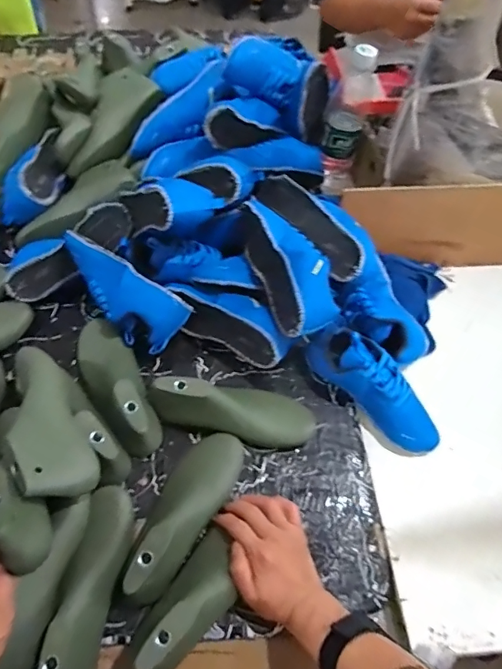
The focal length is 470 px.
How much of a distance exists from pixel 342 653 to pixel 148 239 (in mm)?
552

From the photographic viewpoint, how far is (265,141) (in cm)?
80.7

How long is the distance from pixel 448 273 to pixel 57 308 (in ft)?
2.127

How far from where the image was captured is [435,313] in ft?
2.588

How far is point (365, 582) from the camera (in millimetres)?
540

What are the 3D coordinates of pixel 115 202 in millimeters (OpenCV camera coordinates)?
(-204, -199, 691)

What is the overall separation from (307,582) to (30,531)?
0.283m

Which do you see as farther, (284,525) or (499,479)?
(499,479)

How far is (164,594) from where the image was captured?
49.7cm

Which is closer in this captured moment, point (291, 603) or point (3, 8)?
point (291, 603)

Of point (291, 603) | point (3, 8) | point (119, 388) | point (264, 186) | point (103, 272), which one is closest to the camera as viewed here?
point (291, 603)

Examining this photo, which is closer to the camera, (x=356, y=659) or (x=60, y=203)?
(x=356, y=659)

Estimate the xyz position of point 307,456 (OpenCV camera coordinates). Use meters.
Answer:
(0.072, 0.158, 0.610)

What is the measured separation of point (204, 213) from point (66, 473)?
1.180ft

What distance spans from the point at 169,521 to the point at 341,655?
0.199m

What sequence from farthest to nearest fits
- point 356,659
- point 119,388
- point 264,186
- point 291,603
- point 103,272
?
point 264,186
point 103,272
point 119,388
point 291,603
point 356,659

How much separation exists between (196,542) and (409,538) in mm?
267

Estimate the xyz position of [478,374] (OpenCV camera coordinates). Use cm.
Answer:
(34.3, 6.0, 73.3)

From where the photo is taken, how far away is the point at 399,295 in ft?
2.408

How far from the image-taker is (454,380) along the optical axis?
742 mm

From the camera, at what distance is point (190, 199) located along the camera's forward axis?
596 millimetres

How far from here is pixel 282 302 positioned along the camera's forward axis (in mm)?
598

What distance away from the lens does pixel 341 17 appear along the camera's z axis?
1223 mm
